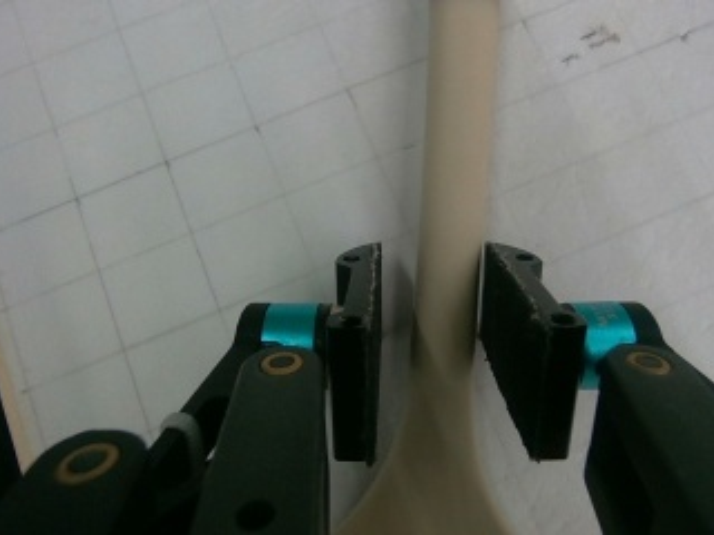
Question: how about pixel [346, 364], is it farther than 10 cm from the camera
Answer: No

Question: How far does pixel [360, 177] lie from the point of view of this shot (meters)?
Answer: Roughly 0.116 m

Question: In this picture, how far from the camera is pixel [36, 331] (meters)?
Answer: Roughly 0.118 m

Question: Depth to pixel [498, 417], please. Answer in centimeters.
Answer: Roughly 9.3 cm

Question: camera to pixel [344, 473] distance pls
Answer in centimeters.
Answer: Roughly 9.4 cm

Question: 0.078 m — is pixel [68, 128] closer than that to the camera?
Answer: No

